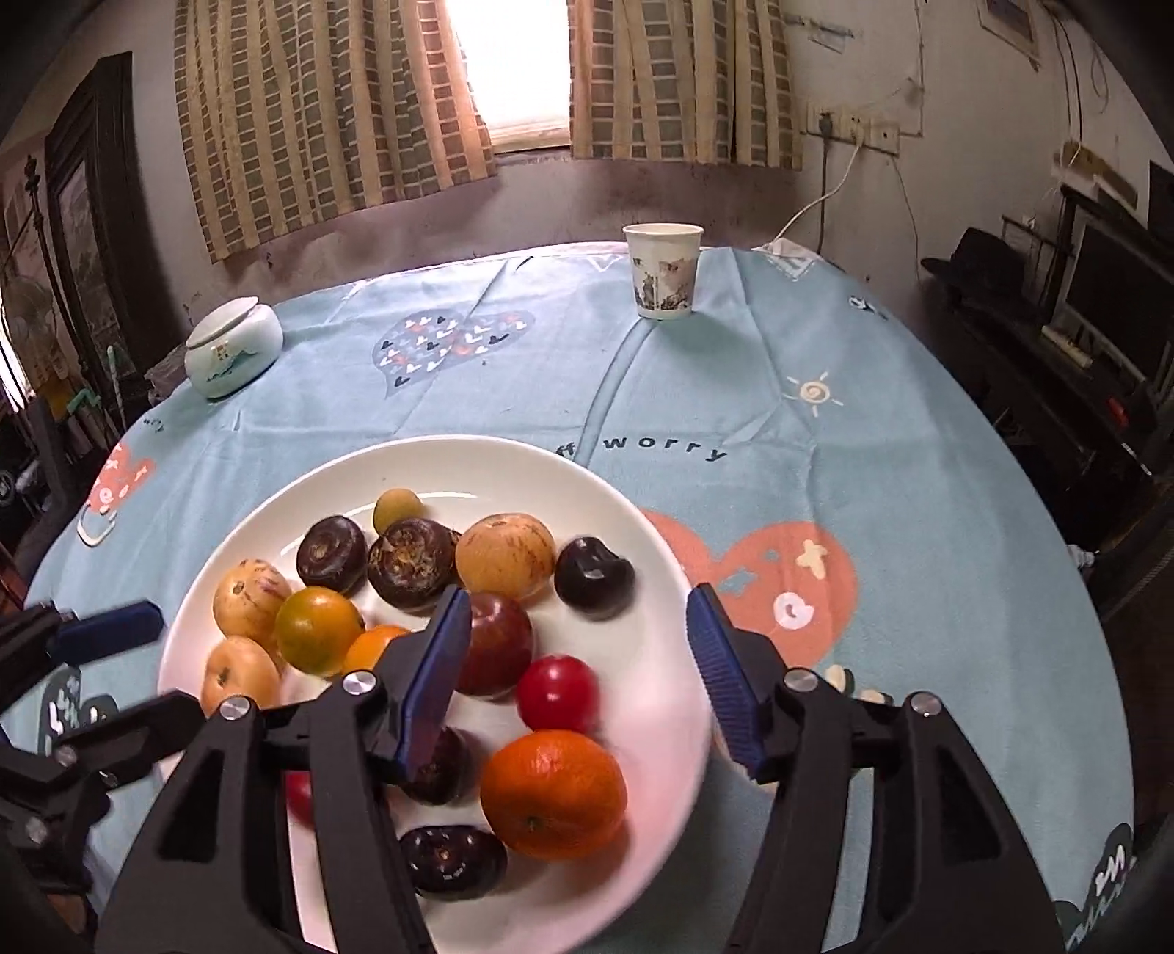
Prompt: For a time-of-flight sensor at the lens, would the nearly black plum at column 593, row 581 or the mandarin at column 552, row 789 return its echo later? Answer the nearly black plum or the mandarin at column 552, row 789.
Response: the nearly black plum

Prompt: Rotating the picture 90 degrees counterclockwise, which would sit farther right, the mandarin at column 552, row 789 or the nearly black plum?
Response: the mandarin

